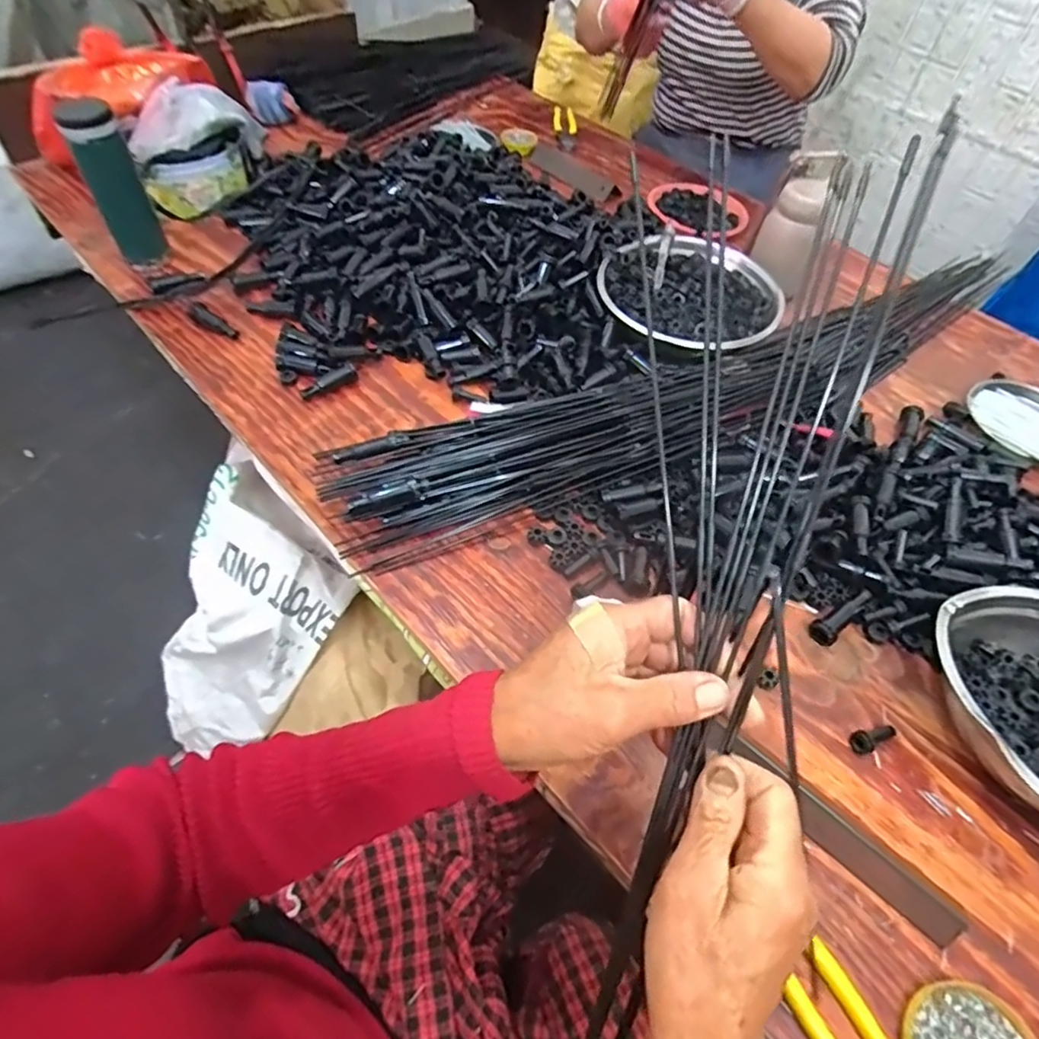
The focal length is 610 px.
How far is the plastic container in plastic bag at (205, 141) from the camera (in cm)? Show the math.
Edges: (221, 90), (159, 210)
Actual span ≈ 19.6 cm
Apparent span = sqrt((221 - 159)^2 + (210 - 90)^2) = 135 px
Depth = focal length * actual span / apparent span = 610 * 19.6 / 135 = 88.6 cm
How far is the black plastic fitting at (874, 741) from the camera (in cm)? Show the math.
Edges: (848, 742), (896, 733)
Actual span ≈ 4.0 cm
Apparent span = sqrt((896 - 848)^2 + (742 - 733)^2) = 49 px
Depth = focal length * actual span / apparent span = 610 * 4.0 / 49 = 49.8 cm
